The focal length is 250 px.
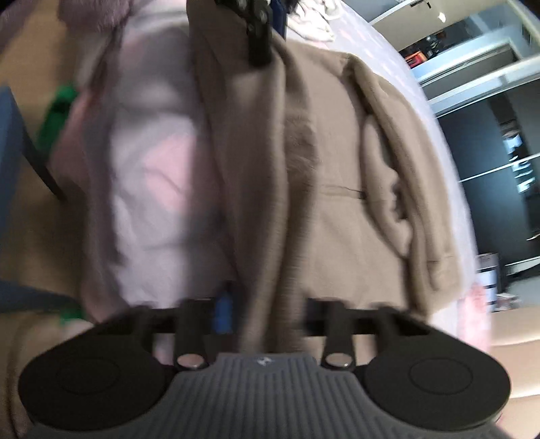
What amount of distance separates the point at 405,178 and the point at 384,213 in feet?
0.318

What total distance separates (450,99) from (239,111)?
277.3 centimetres

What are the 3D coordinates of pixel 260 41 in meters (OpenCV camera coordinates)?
(-0.005, -0.135, 0.149)

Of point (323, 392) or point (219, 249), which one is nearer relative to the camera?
point (323, 392)

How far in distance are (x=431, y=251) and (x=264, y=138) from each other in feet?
1.193

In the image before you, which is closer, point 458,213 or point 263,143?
point 263,143

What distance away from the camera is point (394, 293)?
0.344 meters

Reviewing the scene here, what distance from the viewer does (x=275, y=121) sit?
0.158m

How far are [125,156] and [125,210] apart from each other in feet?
0.156

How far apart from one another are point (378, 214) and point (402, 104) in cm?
27.3

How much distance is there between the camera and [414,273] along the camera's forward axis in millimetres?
371

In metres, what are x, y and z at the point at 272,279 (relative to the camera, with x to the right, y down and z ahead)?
(0.003, 0.025, 0.118)

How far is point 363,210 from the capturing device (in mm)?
338

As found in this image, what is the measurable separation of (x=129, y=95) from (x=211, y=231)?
0.155m

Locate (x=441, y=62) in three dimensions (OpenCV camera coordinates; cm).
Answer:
(260.9, -244.6, 247.6)

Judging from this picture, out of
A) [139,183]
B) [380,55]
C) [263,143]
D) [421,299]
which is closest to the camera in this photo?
[263,143]

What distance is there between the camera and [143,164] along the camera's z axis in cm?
19.2

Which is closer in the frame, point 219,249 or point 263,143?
point 263,143

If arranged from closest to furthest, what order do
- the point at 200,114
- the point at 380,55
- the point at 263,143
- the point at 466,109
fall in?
the point at 263,143 < the point at 200,114 < the point at 380,55 < the point at 466,109

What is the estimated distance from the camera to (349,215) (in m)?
0.304

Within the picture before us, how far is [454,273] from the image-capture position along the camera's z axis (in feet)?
1.345

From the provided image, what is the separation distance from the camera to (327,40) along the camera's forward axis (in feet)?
1.428

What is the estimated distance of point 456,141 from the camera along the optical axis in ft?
6.287
